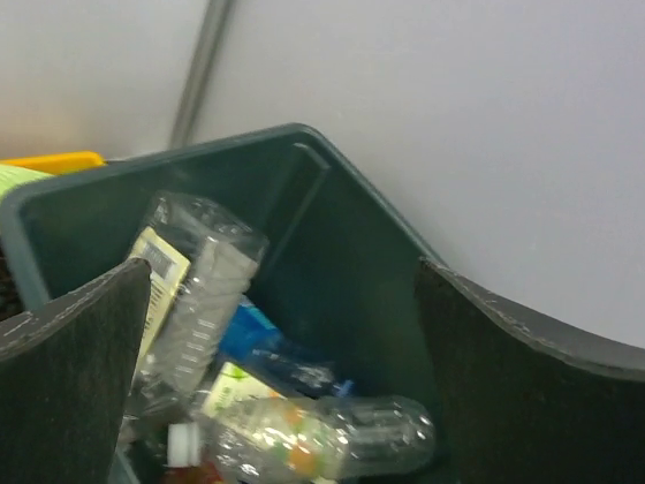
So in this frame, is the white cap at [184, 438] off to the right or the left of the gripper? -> Left.
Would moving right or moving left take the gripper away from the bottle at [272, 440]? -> Right.
